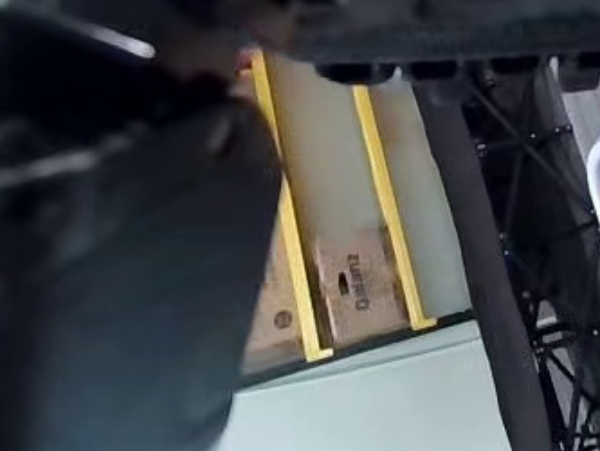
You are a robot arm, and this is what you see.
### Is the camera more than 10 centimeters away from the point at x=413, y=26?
no

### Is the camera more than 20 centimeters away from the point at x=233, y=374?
no

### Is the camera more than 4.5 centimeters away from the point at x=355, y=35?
yes

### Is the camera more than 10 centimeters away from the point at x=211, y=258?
no

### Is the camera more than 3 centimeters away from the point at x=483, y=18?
yes

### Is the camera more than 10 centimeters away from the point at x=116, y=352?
no

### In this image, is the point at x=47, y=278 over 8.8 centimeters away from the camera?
no

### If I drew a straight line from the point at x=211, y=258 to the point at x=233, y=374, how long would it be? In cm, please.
2.5 centimeters

